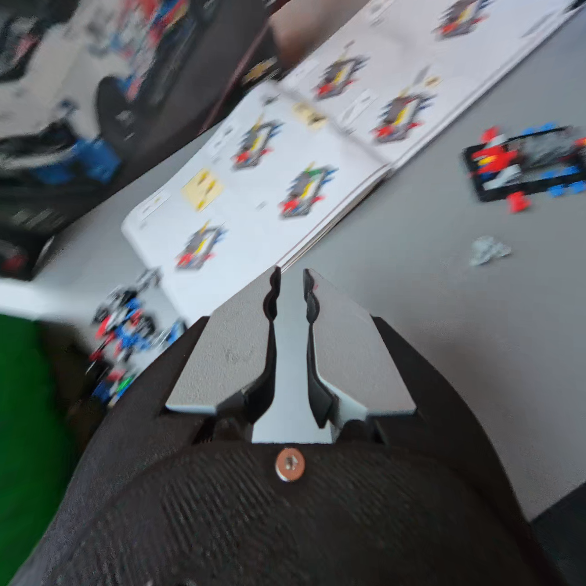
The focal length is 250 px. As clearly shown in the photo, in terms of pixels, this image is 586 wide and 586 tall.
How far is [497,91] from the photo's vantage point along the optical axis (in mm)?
250

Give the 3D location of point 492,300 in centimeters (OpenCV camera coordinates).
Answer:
(16.8, 0.6, 20.7)

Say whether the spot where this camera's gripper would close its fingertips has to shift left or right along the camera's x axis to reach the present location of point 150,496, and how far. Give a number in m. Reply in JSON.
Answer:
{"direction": "left", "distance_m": 0.026}

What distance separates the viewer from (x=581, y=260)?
200mm

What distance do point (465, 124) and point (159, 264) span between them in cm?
35.8

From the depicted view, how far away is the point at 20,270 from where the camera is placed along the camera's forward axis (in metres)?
0.31

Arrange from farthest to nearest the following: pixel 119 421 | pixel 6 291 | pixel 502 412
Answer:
pixel 6 291, pixel 502 412, pixel 119 421

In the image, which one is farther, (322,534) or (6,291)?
(6,291)

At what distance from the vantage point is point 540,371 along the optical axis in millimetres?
189

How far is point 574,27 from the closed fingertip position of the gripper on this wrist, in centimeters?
39.3

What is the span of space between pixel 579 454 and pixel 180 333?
13.17 inches

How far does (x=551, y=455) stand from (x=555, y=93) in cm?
32.2

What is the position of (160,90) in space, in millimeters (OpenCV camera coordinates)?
(-141, -216, 262)

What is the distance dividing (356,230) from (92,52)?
285 millimetres

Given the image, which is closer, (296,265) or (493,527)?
(493,527)

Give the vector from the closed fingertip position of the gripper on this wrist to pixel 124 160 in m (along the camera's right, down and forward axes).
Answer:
(-0.204, -0.145, 0.146)

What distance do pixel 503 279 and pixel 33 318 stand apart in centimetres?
50.0

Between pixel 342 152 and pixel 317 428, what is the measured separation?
0.866 ft

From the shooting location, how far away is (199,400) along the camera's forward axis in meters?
0.07

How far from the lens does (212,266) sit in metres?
0.27

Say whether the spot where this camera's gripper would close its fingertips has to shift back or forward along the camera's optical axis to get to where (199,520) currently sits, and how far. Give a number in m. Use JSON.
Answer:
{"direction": "back", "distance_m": 0.110}

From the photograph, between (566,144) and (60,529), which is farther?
(566,144)

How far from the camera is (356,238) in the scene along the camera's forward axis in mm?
244

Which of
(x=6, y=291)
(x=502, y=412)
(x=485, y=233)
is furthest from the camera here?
(x=6, y=291)

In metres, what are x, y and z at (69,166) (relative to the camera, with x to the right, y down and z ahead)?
(-0.249, -0.141, 0.274)

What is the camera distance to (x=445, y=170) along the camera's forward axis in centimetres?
24.2

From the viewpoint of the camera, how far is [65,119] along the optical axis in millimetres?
242
